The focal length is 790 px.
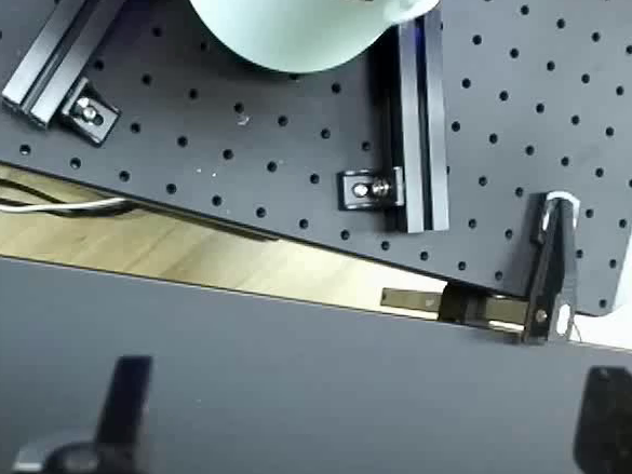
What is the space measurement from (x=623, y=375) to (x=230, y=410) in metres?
0.388

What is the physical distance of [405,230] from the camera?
1.791ft

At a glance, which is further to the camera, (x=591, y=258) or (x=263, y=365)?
(x=591, y=258)

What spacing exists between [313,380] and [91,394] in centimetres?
15.1

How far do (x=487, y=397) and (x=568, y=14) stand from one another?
27.9cm

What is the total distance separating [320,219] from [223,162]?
0.077m

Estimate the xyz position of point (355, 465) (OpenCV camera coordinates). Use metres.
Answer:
(0.028, 0.161, 0.552)

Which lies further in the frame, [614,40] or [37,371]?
[614,40]

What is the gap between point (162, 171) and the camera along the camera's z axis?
0.498 m

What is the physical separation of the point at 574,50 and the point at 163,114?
302 millimetres

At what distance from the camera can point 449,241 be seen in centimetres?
57.1

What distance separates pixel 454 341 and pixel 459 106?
16.5cm

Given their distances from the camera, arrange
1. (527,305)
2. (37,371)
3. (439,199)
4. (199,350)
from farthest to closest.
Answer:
(527,305) → (439,199) → (199,350) → (37,371)

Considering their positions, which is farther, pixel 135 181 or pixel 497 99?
pixel 497 99

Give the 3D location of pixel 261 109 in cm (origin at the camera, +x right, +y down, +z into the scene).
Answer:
(-3.6, -8.2, 52.1)

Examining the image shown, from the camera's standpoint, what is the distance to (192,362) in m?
0.508

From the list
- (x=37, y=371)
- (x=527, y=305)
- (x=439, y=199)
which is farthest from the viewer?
(x=527, y=305)

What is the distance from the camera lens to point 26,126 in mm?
467

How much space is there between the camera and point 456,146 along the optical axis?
1.874 ft

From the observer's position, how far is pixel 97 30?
468 millimetres

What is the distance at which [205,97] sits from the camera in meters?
0.507

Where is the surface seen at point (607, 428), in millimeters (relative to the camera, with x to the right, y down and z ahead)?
(55, 36, 155)

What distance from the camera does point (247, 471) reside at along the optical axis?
1.716ft
